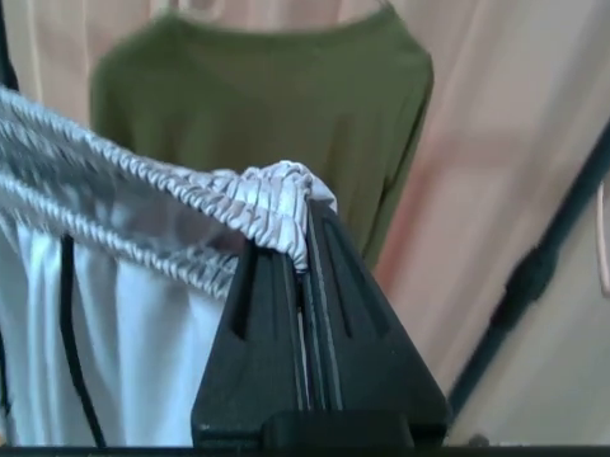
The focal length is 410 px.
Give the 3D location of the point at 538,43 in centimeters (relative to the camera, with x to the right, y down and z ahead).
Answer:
(31.6, -25.2, 58.7)

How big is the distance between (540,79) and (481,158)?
0.436 feet

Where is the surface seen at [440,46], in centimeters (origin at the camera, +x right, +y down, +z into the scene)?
(19.5, -26.5, 61.4)

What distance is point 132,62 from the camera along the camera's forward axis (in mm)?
323

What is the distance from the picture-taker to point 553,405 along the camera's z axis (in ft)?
2.349

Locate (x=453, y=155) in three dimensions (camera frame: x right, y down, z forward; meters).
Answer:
(0.235, -0.117, 0.683)

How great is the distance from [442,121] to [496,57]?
0.109 meters

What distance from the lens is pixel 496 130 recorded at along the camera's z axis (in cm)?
65.4

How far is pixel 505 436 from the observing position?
0.801 meters

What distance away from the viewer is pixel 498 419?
772 mm

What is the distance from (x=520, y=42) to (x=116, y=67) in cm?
54.1

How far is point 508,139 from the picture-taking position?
65.7cm

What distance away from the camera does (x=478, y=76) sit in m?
0.623

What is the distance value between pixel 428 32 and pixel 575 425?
0.654 meters

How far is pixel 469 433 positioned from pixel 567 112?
0.604 metres

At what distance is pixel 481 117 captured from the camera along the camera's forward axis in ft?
2.120

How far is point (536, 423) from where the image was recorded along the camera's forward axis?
28.98 inches
